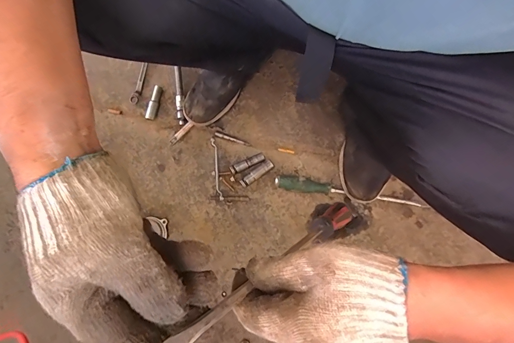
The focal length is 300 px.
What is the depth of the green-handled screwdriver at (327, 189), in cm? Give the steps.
Edges: (275, 182), (427, 205)
Real span across the line of sight ≈ 31.6 cm
Span in the image = √((427 - 275)² + (205 - 182)²) = 154 px
Depth = focal length · real span / span in the image = 300 · 31.6 / 154 = 61.6 cm
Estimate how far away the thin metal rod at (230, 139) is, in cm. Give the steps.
Edges: (214, 132), (250, 144)
Real span across the line of sight ≈ 8.5 cm
Span in the image = √((250 - 214)² + (144 - 132)²) = 38 px
Depth = focal length · real span / span in the image = 300 · 8.5 / 38 = 67.1 cm
